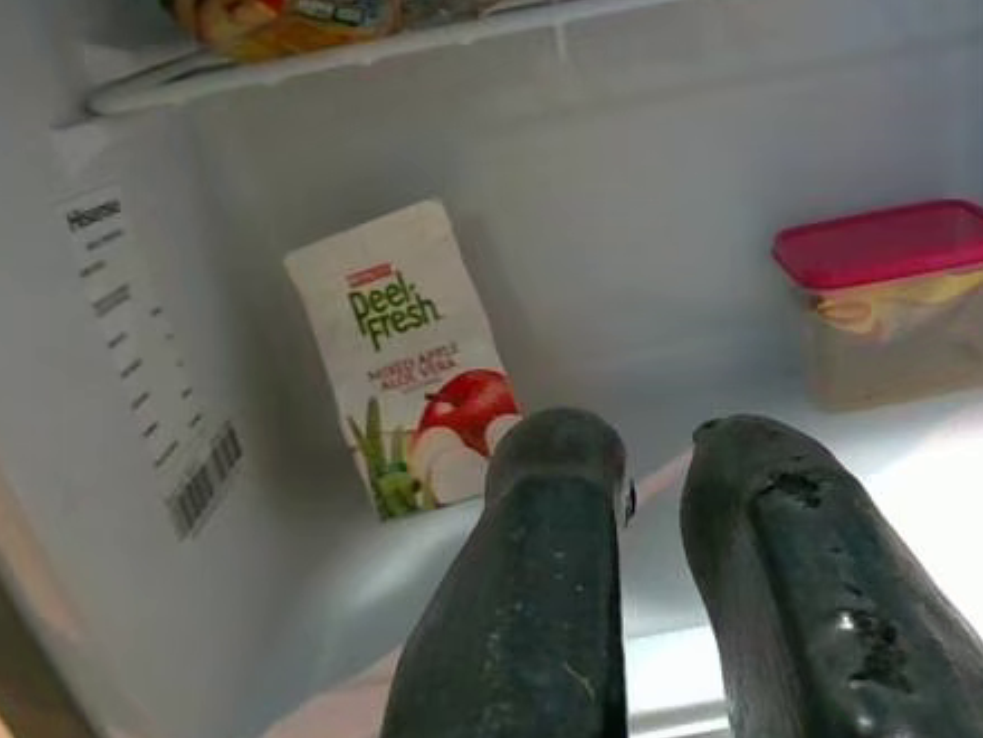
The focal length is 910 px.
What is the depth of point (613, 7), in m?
0.29
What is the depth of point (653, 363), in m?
0.45
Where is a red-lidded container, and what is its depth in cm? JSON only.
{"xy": [905, 287], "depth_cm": 38.8}
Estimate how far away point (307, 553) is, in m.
0.37
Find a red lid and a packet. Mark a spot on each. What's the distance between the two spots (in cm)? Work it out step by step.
Red lid: pixel (950, 233), depth ≈ 40.7 cm
Packet: pixel (423, 394), depth ≈ 37.9 cm
Gap in the image plane ≈ 24.4 cm
Depth gap = 40.7 - 37.9 = 2.8 cm
Total distance = sqrt(gap in the image plane^2 + depth gap^2) = sqrt(24.4^2 + 2.8^2) = 24.6 cm
